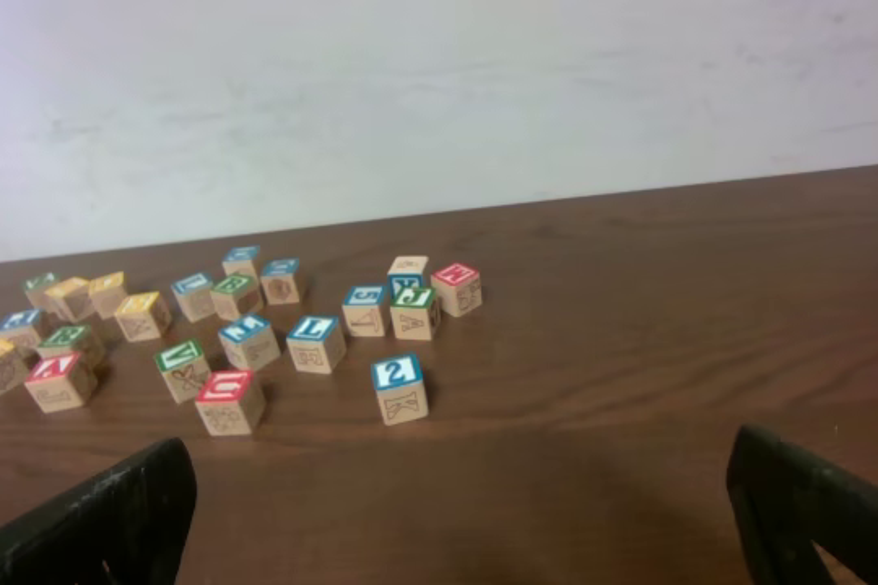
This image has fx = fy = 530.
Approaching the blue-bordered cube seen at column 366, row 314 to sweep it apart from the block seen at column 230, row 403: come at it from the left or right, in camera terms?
left

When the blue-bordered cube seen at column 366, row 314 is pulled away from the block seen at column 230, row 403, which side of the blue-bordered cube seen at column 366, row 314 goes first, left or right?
right

